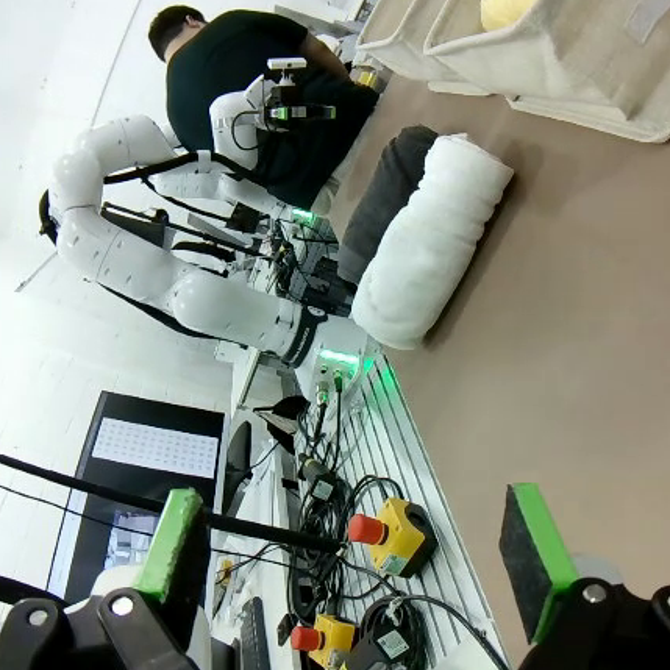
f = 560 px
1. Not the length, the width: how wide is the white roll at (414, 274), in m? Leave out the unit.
0.082
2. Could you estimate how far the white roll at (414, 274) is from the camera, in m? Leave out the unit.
0.519
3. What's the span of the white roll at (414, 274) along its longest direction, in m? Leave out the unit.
0.207
